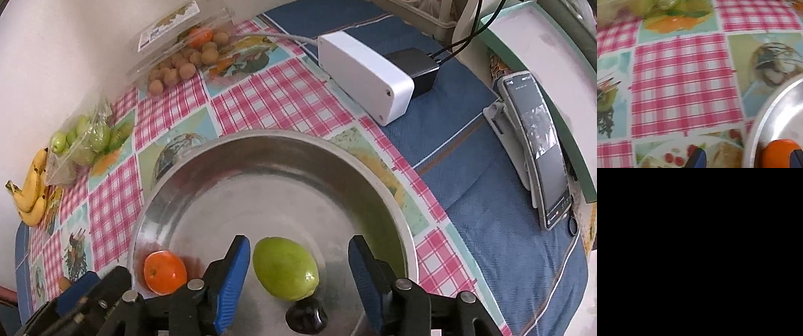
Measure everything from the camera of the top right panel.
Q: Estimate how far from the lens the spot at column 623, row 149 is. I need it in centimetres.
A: 17.7 centimetres
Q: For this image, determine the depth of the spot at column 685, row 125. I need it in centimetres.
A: 18.6 centimetres
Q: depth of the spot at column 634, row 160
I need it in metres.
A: 0.171 metres
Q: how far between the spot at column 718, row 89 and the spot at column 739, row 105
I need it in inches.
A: 1.2 inches
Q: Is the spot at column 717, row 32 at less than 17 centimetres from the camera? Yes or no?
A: no
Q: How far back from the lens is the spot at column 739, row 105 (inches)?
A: 7.6 inches
